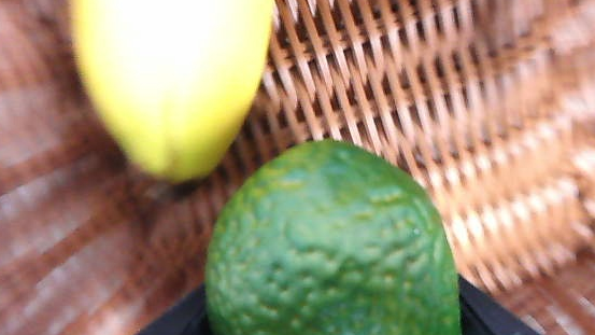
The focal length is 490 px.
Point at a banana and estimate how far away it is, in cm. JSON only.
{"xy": [173, 28], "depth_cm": 9.9}
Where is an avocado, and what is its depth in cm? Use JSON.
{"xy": [336, 287], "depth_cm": 8.0}
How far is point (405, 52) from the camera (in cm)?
14.2
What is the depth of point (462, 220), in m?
0.16
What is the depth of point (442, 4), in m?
0.14
